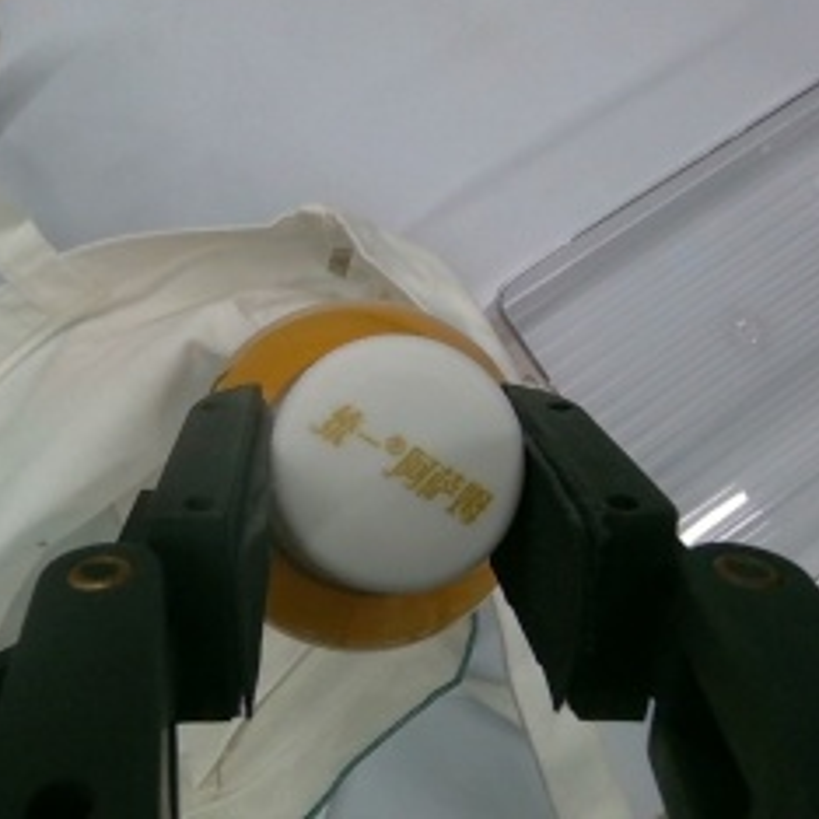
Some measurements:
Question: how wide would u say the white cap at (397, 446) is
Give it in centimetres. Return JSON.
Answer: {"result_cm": 2.9}

